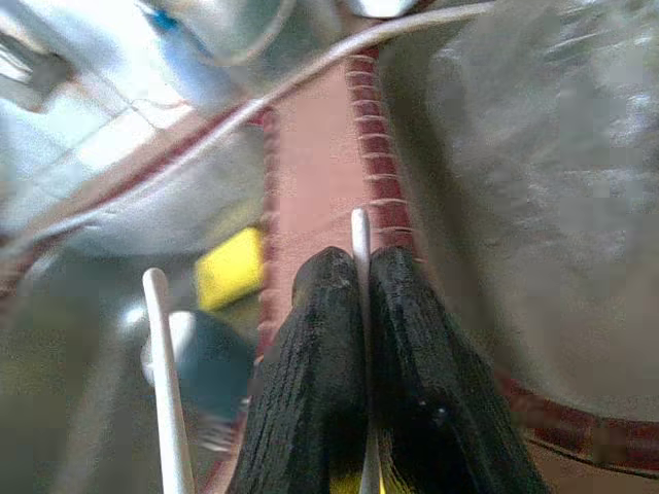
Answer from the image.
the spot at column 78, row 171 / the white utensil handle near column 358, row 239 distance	548 millimeters
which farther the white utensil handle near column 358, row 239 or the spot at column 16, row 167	the spot at column 16, row 167
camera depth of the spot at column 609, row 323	286 millimeters
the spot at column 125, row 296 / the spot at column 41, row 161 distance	199 millimeters
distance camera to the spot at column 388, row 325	68 millimeters
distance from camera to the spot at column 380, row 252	93 millimeters
